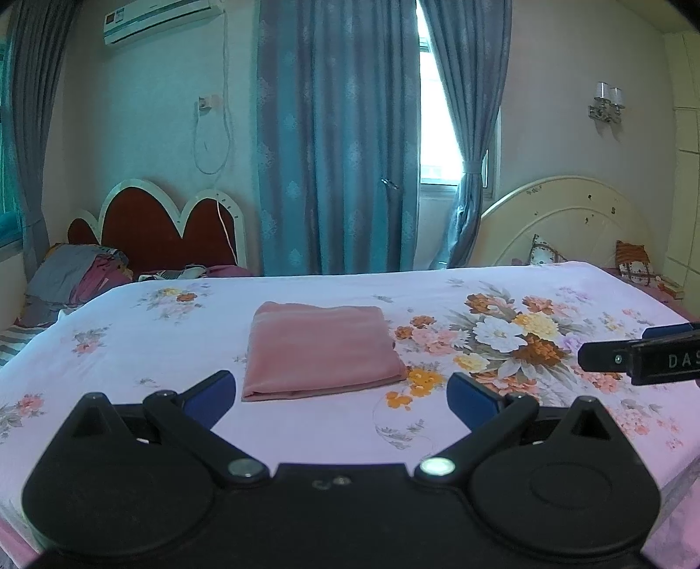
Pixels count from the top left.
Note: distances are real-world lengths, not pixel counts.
[INFO] Euclidean the spot at pixel (441, 168)–the spot at pixel (286, 135): 0.85 m
[INFO] distance between the spot at pixel (219, 159) and the spot at pixel (215, 196): 0.22 m
[INFO] the spot at pixel (439, 182) z-depth: 1.70 m
[INFO] the spot at pixel (286, 135) or the spot at pixel (580, 481) nearer camera: the spot at pixel (580, 481)
